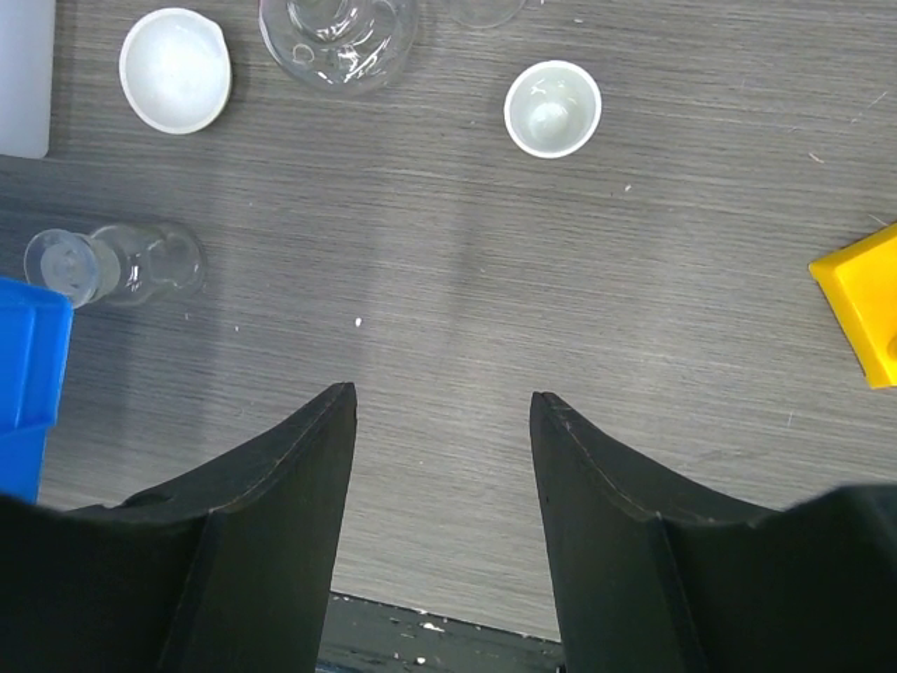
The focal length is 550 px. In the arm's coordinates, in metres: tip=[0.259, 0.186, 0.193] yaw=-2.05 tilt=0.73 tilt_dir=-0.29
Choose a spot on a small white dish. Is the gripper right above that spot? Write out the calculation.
Small white dish: pixel (175, 59)
Where the gripper would land: (494, 320)
Error right in the image ≈ -0.179 m
Error up in the image ≈ 0.145 m
Image right, in the arm's axes = (cos(yaw), sin(yaw)) = (cos(-2.05), sin(-2.05)) = (-0.461, -0.887)
Image up, in the arm's axes = (-sin(yaw), cos(yaw)) = (0.887, -0.461)
Move = error right × image right + error up × image up = -0.179 × (-0.461, -0.887) + 0.145 × (0.887, -0.461) = (0.211, 0.092) m
Goal = tip + move = (0.259, 0.186) + (0.211, 0.092) = (0.470, 0.278) m
Length of the move = √(0.211² + 0.092²) = 0.230 m
Lined up (within 0.02 m)? 0.230 ≥ 0.02, so no
